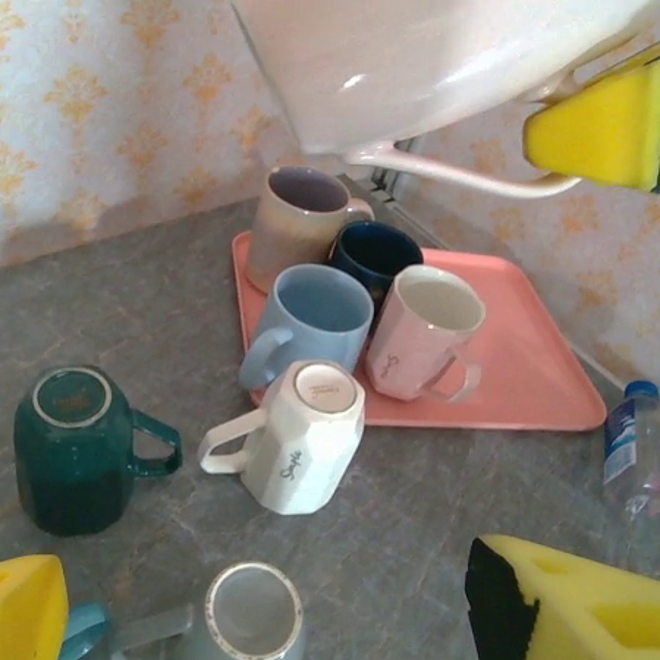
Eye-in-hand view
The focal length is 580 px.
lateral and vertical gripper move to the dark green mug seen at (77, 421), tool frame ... 4.4 inches left; 4.6 inches down
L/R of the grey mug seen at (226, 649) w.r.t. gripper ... left
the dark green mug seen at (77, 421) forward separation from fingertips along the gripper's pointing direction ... 8.8 inches
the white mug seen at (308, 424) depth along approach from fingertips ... 10.3 inches
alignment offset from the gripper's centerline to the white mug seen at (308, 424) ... 1.2 inches right; 5.5 inches down
